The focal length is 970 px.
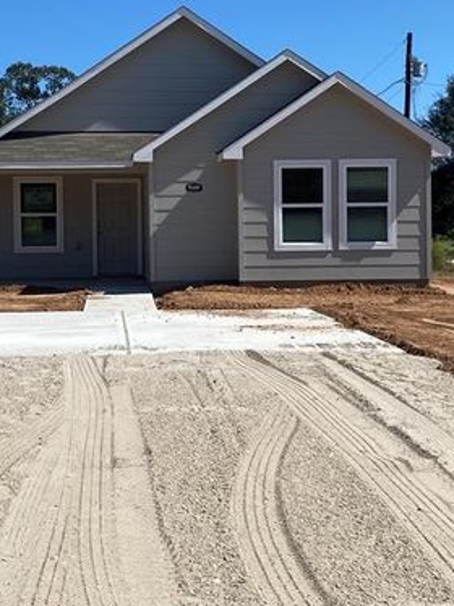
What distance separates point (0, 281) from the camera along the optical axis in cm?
2070

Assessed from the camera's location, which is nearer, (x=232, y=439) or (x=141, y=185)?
(x=232, y=439)

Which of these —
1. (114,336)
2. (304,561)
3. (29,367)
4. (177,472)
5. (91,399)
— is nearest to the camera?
(304,561)

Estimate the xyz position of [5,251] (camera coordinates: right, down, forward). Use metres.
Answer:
(-4.78, -1.10, 20.81)

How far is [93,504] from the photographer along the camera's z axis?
579 cm

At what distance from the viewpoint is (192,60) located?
844 inches

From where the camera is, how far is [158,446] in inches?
281

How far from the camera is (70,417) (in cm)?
806

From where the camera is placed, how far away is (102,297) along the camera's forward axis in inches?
696

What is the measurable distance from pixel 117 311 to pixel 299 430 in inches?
330

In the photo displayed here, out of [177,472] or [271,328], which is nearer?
[177,472]

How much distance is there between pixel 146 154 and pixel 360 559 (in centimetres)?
1398

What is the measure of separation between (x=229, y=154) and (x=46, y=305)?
431 centimetres

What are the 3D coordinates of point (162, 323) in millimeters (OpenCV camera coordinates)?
(-937, 294, 14198)

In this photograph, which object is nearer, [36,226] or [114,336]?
[114,336]

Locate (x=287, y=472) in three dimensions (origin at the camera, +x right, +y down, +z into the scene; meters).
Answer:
(0.40, 1.11, 6.44)

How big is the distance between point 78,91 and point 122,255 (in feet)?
12.3

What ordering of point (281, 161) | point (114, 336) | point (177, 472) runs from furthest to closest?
1. point (281, 161)
2. point (114, 336)
3. point (177, 472)

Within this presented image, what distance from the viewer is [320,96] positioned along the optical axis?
58.8ft

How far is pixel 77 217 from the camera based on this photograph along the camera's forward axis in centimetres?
2102

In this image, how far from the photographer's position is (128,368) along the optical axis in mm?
10430

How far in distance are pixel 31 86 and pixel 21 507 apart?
252 feet

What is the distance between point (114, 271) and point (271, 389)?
1283cm
